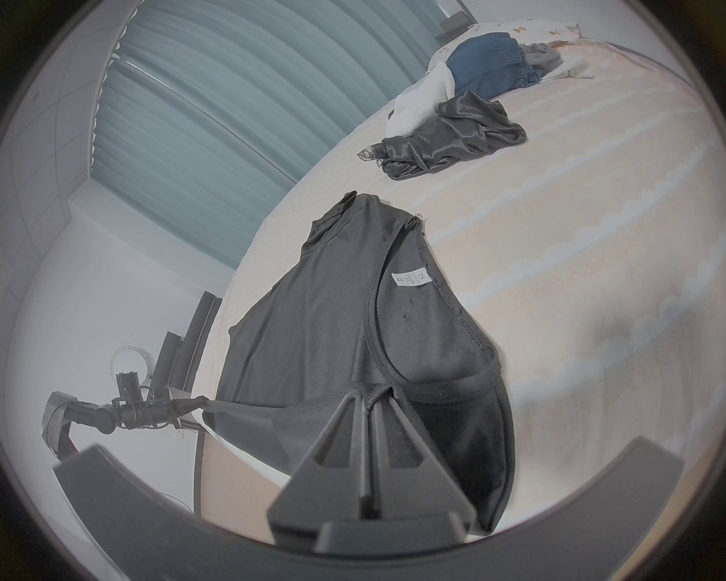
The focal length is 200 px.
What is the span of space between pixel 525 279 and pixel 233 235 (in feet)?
8.234

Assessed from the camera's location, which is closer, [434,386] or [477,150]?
[434,386]

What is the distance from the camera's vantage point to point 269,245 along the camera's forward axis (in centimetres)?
74.0

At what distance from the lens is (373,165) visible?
404mm

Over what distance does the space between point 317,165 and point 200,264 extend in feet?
6.931

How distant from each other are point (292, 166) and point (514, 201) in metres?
1.742

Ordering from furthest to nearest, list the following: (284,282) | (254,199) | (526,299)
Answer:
(254,199) > (284,282) > (526,299)

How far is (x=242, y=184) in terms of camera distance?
1.483m

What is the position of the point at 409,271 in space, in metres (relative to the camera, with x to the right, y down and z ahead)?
(0.046, -0.019, 0.190)

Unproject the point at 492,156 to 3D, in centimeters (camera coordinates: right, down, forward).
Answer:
(15.8, -16.3, 18.2)

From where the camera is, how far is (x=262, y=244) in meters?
0.870

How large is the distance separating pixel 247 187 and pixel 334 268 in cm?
184.0

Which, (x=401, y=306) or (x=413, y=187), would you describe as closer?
(x=401, y=306)

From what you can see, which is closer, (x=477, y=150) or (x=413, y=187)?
(x=477, y=150)

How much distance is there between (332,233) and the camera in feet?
1.110

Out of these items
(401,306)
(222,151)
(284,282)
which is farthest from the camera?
(222,151)

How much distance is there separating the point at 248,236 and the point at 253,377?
7.019ft

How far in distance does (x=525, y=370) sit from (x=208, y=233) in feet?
8.902

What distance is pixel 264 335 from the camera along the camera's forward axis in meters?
0.351

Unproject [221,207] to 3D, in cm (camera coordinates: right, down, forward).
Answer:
(-145.6, -84.9, 164.9)

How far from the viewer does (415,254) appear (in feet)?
0.641

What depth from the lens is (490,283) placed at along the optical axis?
0.437 feet

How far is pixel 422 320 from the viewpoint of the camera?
15.3 cm
